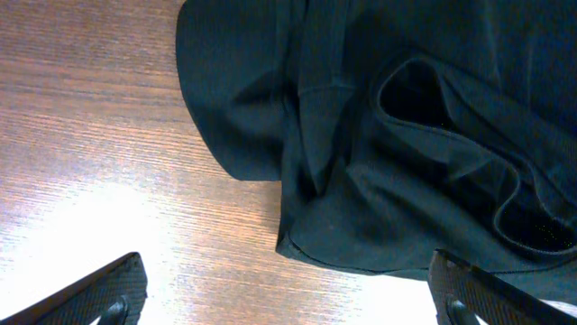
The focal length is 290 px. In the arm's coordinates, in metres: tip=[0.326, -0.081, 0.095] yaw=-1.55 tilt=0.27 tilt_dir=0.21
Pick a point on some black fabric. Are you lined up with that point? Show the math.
Black fabric: at (389, 103)
Going straight down, the gripper lands at: (294, 193)
Gap right in the image ≈ 0.046 m
Gap up in the image ≈ 0.053 m
Image right, in the arm's axes = (cos(yaw), sin(yaw)) = (cos(-1.55), sin(-1.55)) = (0.021, -1.000)
Image up, in the arm's axes = (-sin(yaw), cos(yaw)) = (1.000, 0.021)
Move = gap right * image right + gap up * image up = 0.046 * (0.021, -1.000) + 0.053 * (1.000, 0.021) = (0.054, -0.045) m
New position = tip + move = (0.326, -0.081) + (0.054, -0.045) = (0.380, -0.126) m
Length of the move = sqrt(0.054^2 + (-0.045)^2) = 0.070 m
Lined up (within 0.02 m)? 0.070 >= 0.02, so no
